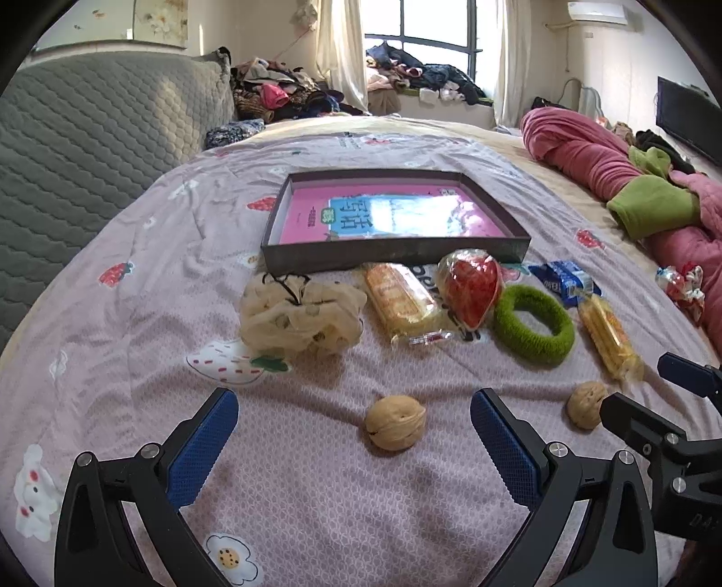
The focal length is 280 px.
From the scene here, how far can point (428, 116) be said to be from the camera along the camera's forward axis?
225.8cm

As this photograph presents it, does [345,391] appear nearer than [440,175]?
Yes

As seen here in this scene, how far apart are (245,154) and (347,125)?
674 mm

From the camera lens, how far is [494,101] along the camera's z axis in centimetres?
200.5

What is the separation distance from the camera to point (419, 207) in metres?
0.380

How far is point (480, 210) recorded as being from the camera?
378 mm

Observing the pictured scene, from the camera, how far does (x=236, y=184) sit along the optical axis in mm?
467

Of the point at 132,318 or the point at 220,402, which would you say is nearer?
the point at 220,402

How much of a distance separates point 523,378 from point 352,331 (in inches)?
4.99

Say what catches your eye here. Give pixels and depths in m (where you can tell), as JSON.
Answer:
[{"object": "pink booklet", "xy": [392, 217], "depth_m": 0.355}, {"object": "bedsheet", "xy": [135, 293], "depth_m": 0.246}, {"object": "shallow dark tray", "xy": [392, 258]}, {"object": "red wrapped candy", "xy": [472, 289], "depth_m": 0.191}]

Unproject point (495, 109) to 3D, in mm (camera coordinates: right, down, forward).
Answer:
(1426, -2045, 2044)

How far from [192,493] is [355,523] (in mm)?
85

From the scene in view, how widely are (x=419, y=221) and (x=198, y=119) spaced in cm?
115.4

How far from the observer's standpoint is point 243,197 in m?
0.422

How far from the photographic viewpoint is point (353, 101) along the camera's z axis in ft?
6.209

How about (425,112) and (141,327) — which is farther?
(425,112)

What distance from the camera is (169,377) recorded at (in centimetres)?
16.8

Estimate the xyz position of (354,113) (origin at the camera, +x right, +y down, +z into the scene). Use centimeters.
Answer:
(-1.6, -153.8, 179.8)
